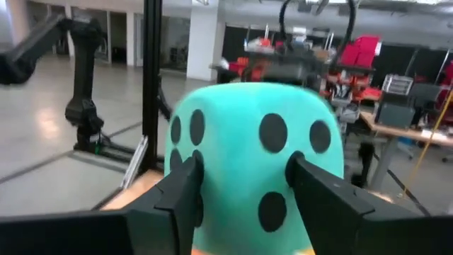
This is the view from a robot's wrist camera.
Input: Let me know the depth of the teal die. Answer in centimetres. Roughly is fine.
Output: 10
